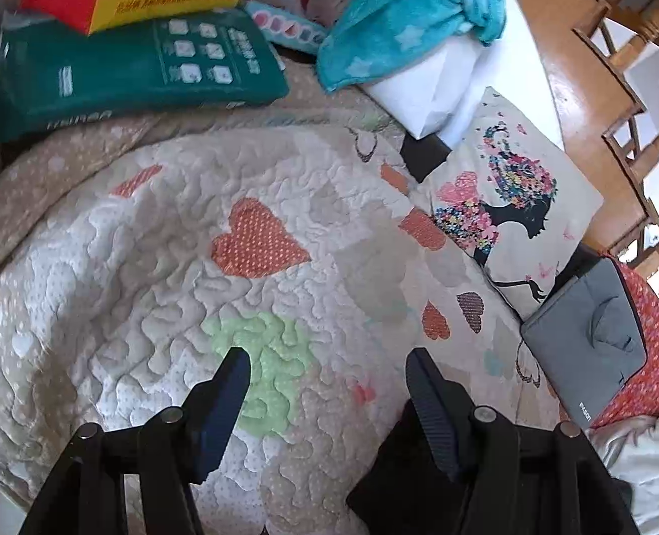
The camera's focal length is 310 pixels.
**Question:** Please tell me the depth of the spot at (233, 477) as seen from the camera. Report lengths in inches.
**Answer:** 6.1 in.

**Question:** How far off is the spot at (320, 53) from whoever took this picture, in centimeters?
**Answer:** 41.4 cm.

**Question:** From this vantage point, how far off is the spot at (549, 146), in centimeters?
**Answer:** 49.3 cm.

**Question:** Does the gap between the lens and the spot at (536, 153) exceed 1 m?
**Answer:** No.

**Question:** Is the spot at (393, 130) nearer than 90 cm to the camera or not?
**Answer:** Yes.

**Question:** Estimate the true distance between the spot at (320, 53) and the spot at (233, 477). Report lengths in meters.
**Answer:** 0.546 m.

